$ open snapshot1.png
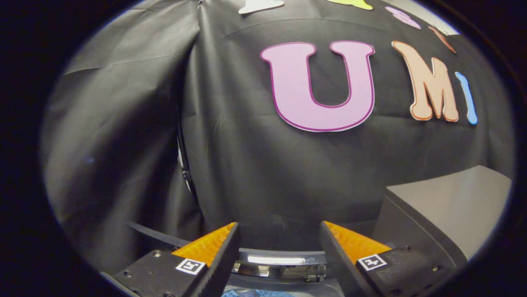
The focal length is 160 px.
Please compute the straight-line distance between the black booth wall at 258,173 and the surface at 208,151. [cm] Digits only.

15.9

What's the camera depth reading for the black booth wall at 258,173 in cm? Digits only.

44.5

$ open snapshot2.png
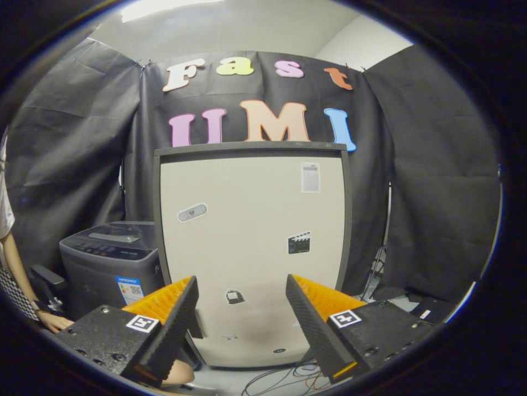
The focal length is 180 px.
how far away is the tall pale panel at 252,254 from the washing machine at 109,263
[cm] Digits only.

34.5

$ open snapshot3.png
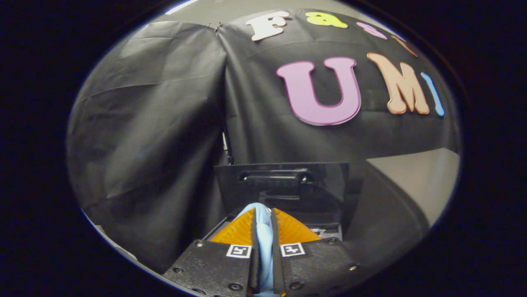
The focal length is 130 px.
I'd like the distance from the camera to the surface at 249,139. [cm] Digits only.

53.7

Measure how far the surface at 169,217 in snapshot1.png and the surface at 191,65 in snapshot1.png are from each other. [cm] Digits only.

50.3

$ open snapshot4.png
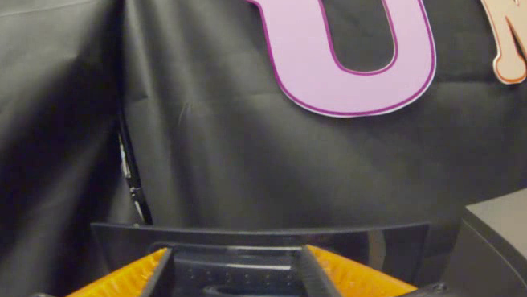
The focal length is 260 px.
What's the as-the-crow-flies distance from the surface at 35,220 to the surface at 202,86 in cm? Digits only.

36.7

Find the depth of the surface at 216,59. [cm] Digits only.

41.4

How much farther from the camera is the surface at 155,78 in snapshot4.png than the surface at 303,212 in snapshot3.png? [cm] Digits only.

8.2

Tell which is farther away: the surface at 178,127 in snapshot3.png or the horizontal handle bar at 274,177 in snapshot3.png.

surface at 178,127 in snapshot3.png

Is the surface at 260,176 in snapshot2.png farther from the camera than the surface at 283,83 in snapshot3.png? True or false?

False.

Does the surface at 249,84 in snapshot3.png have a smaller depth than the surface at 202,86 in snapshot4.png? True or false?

False.

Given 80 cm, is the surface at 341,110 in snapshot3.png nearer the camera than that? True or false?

True.

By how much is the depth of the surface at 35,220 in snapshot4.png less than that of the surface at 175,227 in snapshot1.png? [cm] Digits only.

11.3

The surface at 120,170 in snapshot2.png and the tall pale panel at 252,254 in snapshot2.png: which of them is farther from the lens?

surface at 120,170 in snapshot2.png

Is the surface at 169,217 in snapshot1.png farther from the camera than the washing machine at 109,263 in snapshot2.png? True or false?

True.

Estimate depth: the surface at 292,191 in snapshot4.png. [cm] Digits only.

42.9

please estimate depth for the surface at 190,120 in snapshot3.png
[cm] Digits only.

39.7

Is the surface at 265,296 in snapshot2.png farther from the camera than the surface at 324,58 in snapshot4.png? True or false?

False.

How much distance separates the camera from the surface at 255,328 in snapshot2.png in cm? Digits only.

31.8

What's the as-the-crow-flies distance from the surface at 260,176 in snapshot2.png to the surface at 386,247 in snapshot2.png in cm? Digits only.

109.2

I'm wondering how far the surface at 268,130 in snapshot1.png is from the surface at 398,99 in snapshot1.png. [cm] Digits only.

37.3

